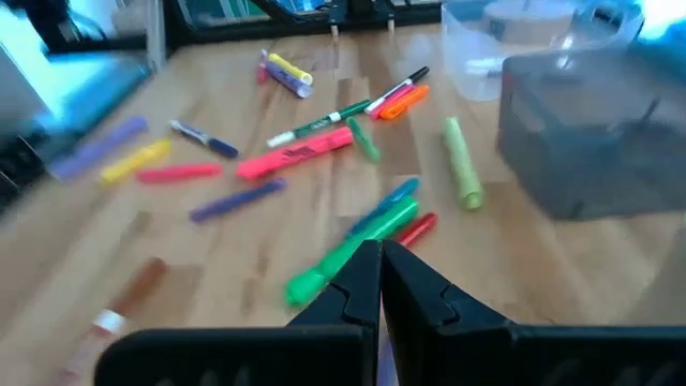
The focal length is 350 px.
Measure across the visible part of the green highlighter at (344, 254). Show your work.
True size ≈ 12.4 cm
Edges: (286, 301), (414, 199)
Size in the image = √((414 - 286)² + (301 - 199)²) = 164 px
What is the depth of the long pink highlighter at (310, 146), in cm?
35.3
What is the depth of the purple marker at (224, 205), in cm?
30.8
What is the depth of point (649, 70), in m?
0.32
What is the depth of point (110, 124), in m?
0.46
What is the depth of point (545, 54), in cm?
31.0
